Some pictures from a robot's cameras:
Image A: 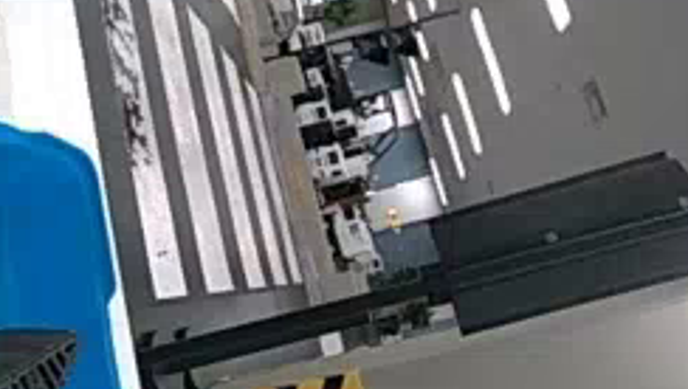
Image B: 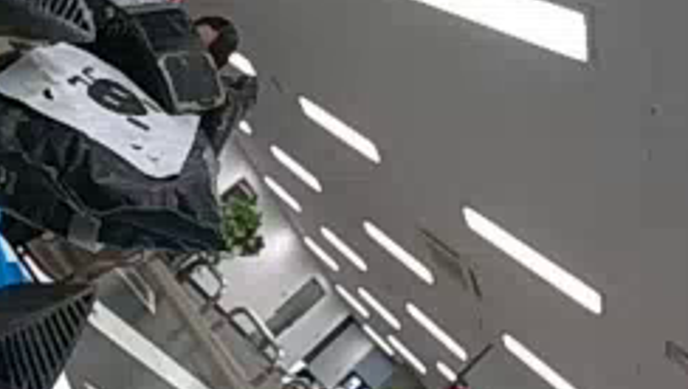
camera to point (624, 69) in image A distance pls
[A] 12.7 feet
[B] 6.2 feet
[A] 12.7 feet
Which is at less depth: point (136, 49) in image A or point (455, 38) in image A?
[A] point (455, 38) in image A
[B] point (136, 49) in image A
[B] point (136, 49) in image A
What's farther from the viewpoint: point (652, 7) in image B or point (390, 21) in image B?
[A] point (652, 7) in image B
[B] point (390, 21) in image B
[B] point (390, 21) in image B
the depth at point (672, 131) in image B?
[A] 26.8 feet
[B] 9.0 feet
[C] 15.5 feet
[B] 9.0 feet
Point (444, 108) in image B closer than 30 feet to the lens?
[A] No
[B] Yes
[B] Yes
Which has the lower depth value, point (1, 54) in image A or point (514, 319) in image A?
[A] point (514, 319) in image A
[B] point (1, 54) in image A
[B] point (1, 54) in image A
